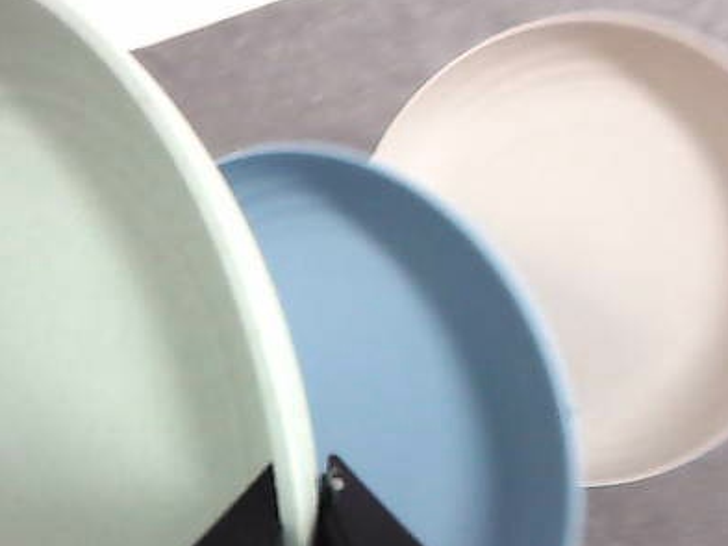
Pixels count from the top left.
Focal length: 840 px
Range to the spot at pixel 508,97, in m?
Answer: ~0.407 meters.
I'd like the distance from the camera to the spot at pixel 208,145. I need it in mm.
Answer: ~551 millimeters.
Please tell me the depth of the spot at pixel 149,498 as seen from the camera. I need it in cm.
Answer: ~15.0 centimeters.
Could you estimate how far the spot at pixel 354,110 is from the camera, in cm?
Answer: ~60.1 centimeters.
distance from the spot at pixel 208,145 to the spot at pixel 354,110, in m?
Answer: ~0.112 meters.
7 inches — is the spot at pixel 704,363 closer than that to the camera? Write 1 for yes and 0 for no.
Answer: 0
